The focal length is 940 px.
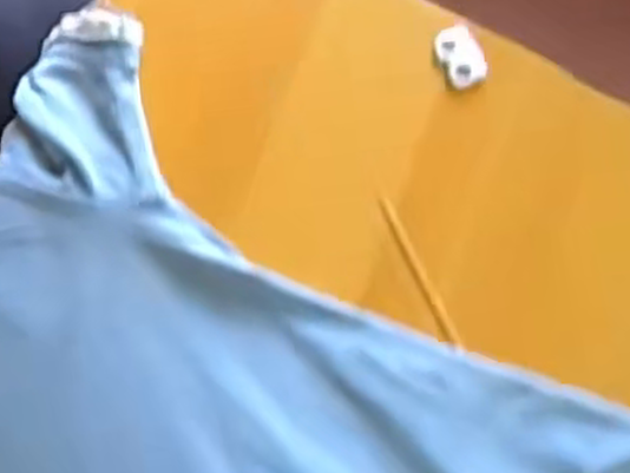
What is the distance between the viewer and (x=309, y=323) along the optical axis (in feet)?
0.94

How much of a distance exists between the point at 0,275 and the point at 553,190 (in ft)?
0.58

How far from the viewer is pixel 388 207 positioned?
1.000 feet

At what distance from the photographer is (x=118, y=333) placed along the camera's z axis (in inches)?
11.07

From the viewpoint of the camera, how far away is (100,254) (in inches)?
11.20

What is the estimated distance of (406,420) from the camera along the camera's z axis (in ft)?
0.93

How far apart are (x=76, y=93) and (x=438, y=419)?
5.92 inches

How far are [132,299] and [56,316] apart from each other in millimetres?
24

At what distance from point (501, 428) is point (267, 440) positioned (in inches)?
2.66

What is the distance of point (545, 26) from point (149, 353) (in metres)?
0.16

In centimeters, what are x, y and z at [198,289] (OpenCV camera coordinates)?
(-3.6, 1.6, 28.5)

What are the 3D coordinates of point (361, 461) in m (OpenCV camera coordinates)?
(0.012, 0.065, 0.283)

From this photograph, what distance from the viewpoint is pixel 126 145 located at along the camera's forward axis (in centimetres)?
29.1

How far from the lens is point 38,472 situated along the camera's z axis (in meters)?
0.27

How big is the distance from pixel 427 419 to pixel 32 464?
0.12 metres

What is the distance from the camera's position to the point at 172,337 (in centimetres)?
28.3

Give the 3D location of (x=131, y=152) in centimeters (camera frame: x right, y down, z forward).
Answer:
(-5.8, -2.6, 29.1)

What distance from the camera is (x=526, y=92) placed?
31.4cm
